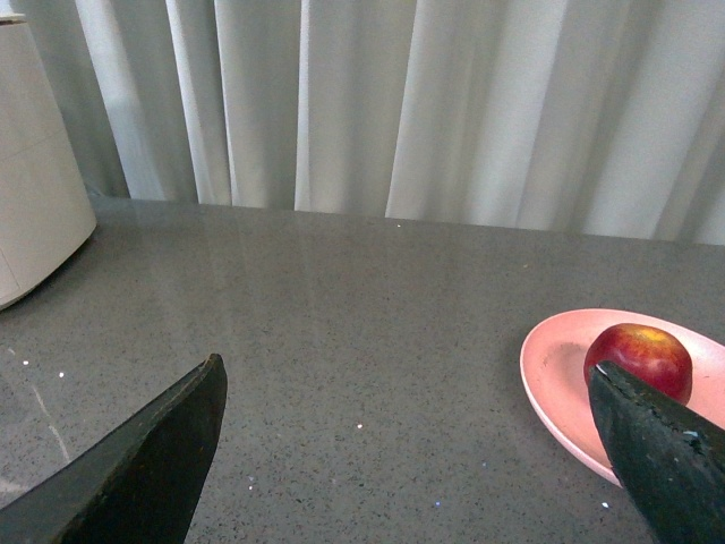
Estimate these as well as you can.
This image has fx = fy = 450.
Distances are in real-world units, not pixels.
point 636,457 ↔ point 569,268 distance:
58.4 cm
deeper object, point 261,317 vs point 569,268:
point 569,268
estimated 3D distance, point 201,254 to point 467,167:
42.1 cm
